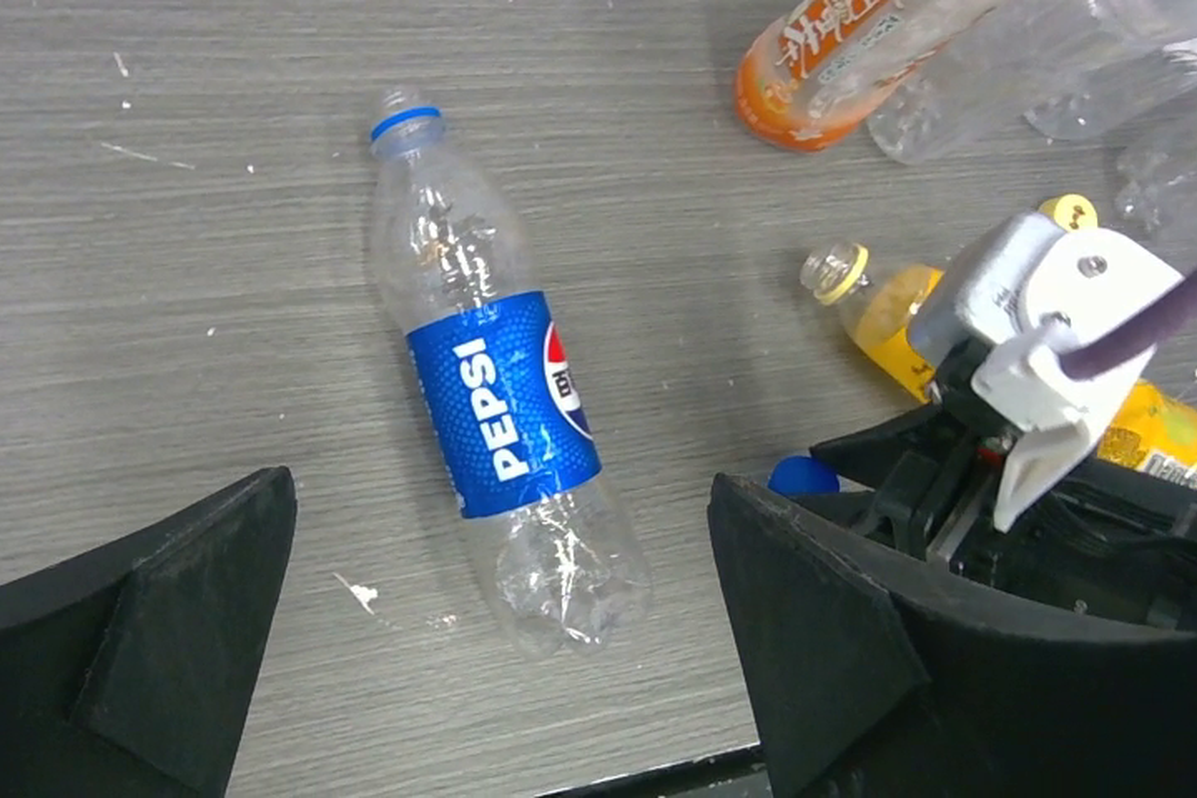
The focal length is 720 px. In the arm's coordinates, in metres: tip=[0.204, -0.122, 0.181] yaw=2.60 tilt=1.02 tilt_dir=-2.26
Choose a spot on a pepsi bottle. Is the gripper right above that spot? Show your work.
Pepsi bottle: pixel (549, 536)
Spot straight below the gripper: (413, 491)
Gap right in the image ~ 0.046 m
Gap up in the image ~ -0.017 m
Image right, in the arm's axes = (cos(yaw), sin(yaw)) = (cos(2.60), sin(2.60)) = (-0.857, 0.516)
Image up, in the arm's axes = (-sin(yaw), cos(yaw)) = (-0.516, -0.857)
Move = gap right * image right + gap up * image up = 0.046 * (-0.857, 0.516) + (-0.017) * (-0.516, -0.857) = (-0.031, 0.038) m
Goal = tip + move = (0.204, -0.122) + (-0.031, 0.038) = (0.173, -0.084) m
Distance to move = sqrt((-0.031)**2 + 0.038**2) = 0.049 m
Lined up (within 0.02 m)? 0.049 >= 0.02, so no
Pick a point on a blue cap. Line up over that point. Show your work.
Blue cap: pixel (803, 474)
Spot straight below the gripper: (413, 491)
Gap right in the image ~ 0.172 m
Gap up in the image ~ 0.008 m
Image right, in the arm's axes = (cos(yaw), sin(yaw)) = (cos(2.60), sin(2.60)) = (-0.857, 0.516)
Image up, in the arm's axes = (-sin(yaw), cos(yaw)) = (-0.516, -0.857)
Move = gap right * image right + gap up * image up = 0.172 * (-0.857, 0.516) + 0.008 * (-0.516, -0.857) = (-0.152, 0.082) m
Goal = tip + move = (0.204, -0.122) + (-0.152, 0.082) = (0.052, -0.040) m
Distance to move = sqrt((-0.152)**2 + 0.082**2) = 0.173 m
Lined up to begin with (within 0.02 m)? 0.173 >= 0.02, so no
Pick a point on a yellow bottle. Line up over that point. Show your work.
Yellow bottle: pixel (1161, 436)
Spot straight below the gripper: (413, 491)
Gap right in the image ~ 0.330 m
Gap up in the image ~ 0.024 m
Image right, in the arm's axes = (cos(yaw), sin(yaw)) = (cos(2.60), sin(2.60)) = (-0.857, 0.516)
Image up, in the arm's axes = (-sin(yaw), cos(yaw)) = (-0.516, -0.857)
Move = gap right * image right + gap up * image up = 0.330 * (-0.857, 0.516) + 0.024 * (-0.516, -0.857) = (-0.295, 0.150) m
Goal = tip + move = (0.204, -0.122) + (-0.295, 0.150) = (-0.091, 0.028) m
Distance to move = sqrt((-0.295)**2 + 0.150**2) = 0.331 m
Lined up to begin with (within 0.02 m)? 0.331 >= 0.02, so no
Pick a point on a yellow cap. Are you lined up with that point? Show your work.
Yellow cap: pixel (1078, 206)
Spot straight below the gripper: (413, 491)
Gap right in the image ~ 0.360 m
Gap up in the image ~ 0.156 m
Image right, in the arm's axes = (cos(yaw), sin(yaw)) = (cos(2.60), sin(2.60)) = (-0.857, 0.516)
Image up, in the arm's axes = (-sin(yaw), cos(yaw)) = (-0.516, -0.857)
Move = gap right * image right + gap up * image up = 0.360 * (-0.857, 0.516) + 0.156 * (-0.516, -0.857) = (-0.389, 0.052) m
Goal = tip + move = (0.204, -0.122) + (-0.389, 0.052) = (-0.185, -0.070) m
Distance to move = sqrt((-0.389)**2 + 0.052**2) = 0.392 m
Lined up (within 0.02 m)? 0.392 >= 0.02, so no
